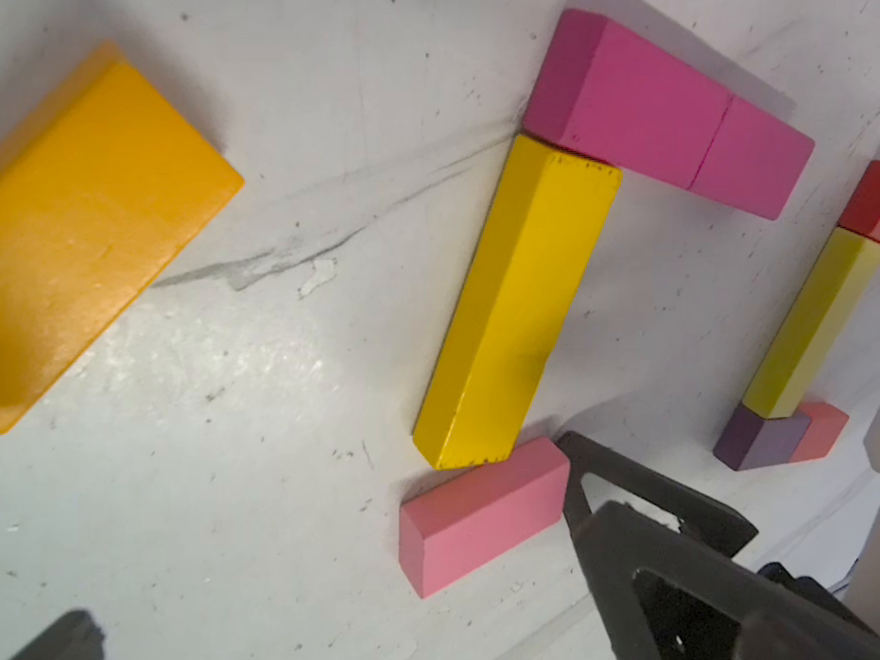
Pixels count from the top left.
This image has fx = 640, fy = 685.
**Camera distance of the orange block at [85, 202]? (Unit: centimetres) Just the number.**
10.2

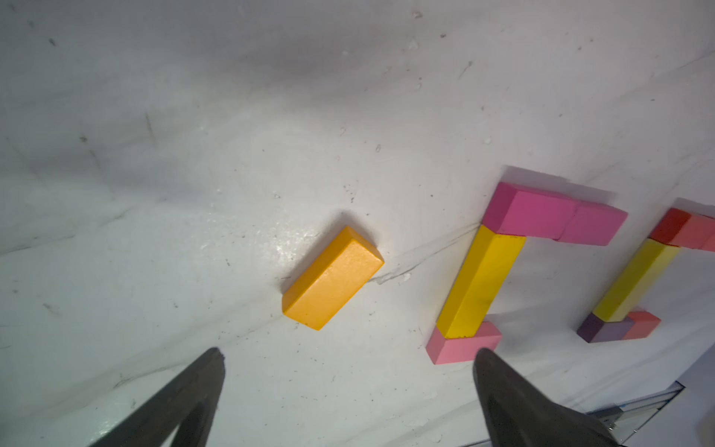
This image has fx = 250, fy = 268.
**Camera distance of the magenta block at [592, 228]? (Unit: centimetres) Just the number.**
18.2

